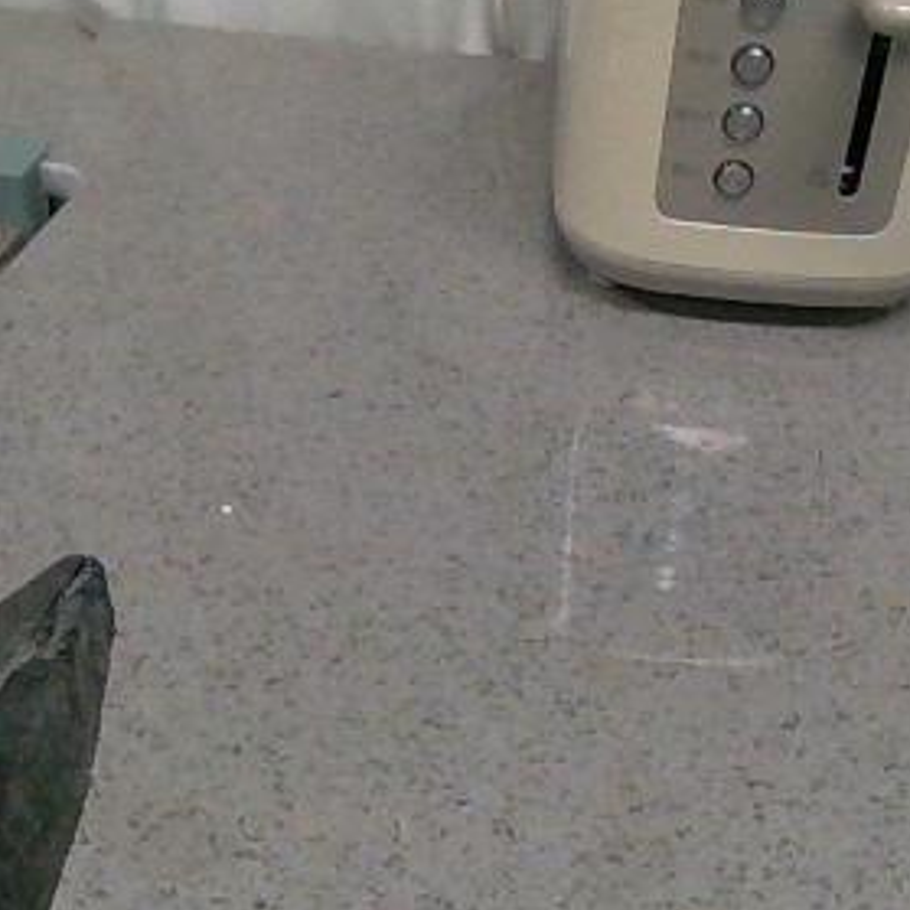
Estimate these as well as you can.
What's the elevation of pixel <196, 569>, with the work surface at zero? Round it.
approximately 0 inches
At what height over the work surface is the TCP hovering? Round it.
approximately 7 inches
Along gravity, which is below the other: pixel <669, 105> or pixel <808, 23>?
pixel <669, 105>
